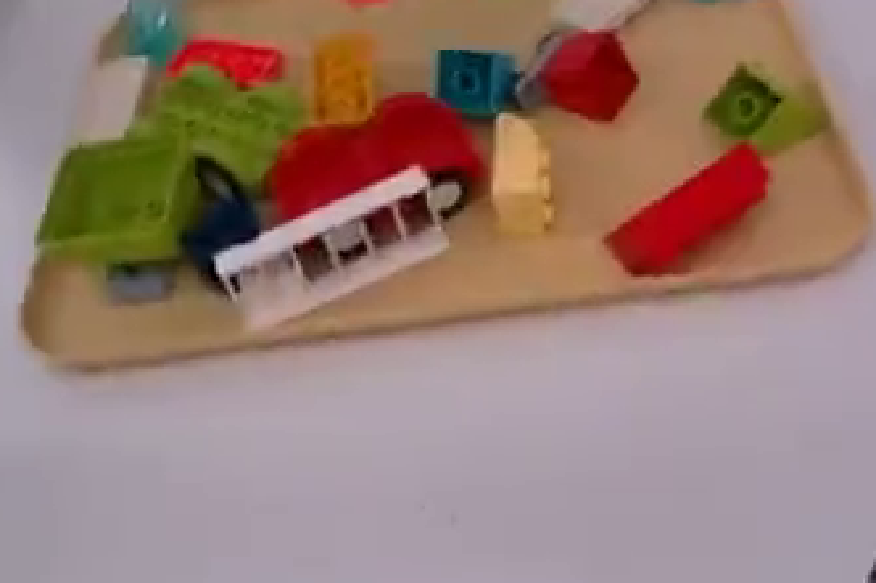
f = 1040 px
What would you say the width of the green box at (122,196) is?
2.8 inches.
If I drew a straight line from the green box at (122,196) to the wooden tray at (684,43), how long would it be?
11.5 inches.
